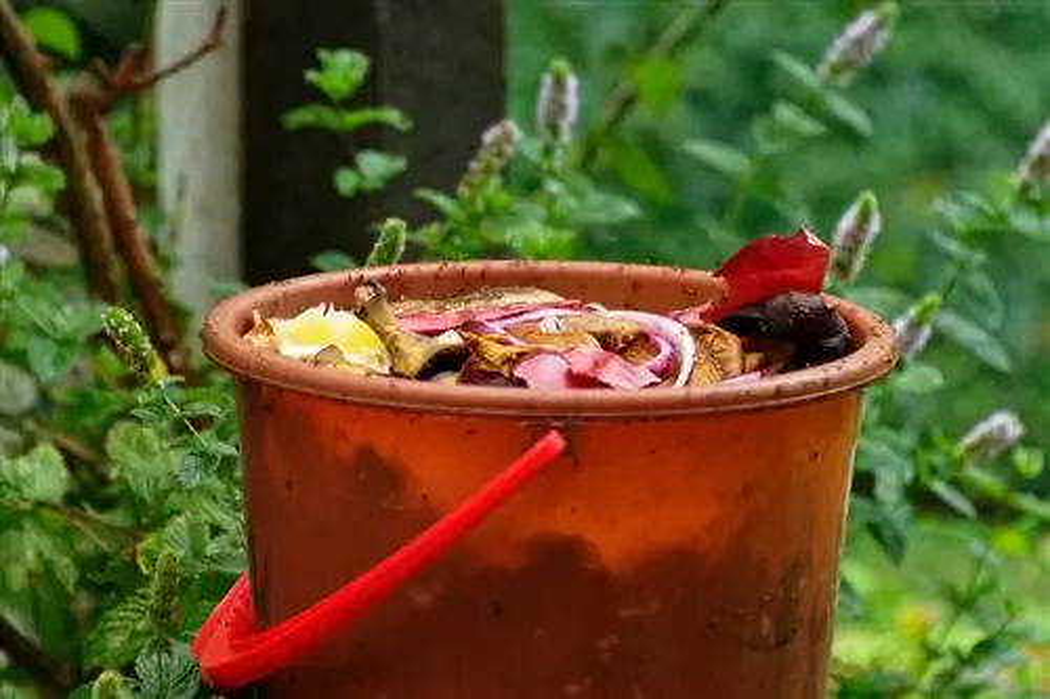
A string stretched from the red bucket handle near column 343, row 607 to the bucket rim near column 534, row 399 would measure 11.5 cm.
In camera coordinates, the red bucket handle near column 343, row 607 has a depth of 116.1 cm.
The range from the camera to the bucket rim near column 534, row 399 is 113.7 cm.
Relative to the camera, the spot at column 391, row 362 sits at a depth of 122.9 cm.
